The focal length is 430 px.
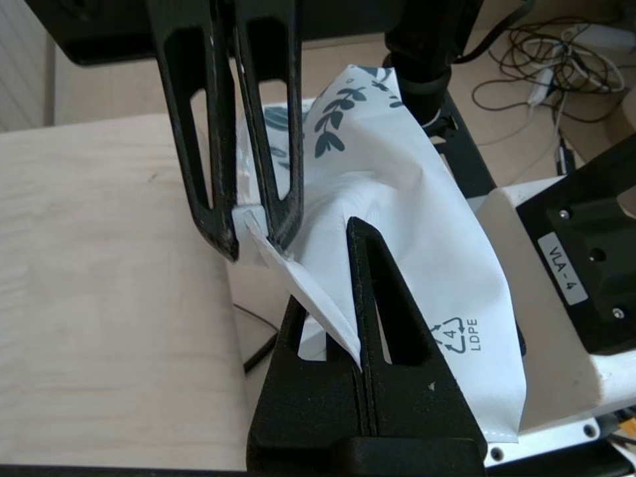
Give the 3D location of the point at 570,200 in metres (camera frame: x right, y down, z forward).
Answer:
(0.144, -0.022, 0.249)

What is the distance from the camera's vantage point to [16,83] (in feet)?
3.69

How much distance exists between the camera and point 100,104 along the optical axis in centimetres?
138.9

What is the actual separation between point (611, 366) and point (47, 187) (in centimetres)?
39.3

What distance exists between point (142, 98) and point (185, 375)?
136.2cm

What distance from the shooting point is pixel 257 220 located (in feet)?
0.37

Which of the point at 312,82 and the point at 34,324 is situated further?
the point at 312,82

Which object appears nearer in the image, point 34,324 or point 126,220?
point 34,324

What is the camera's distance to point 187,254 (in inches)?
12.45

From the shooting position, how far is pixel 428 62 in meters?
0.50

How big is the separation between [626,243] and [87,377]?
0.33 meters

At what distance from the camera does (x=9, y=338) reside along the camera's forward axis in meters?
0.27

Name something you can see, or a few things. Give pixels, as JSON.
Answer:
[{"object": "bag", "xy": [425, 218]}]

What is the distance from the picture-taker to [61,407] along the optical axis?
257 millimetres

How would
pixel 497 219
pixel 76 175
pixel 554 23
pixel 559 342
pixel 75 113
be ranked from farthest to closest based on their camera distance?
1. pixel 554 23
2. pixel 75 113
3. pixel 76 175
4. pixel 497 219
5. pixel 559 342

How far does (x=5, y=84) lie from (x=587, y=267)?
4.297 ft

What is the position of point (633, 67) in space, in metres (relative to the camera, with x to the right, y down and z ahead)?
(1.161, -0.630, 1.617)

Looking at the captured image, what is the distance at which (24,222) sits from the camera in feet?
1.03
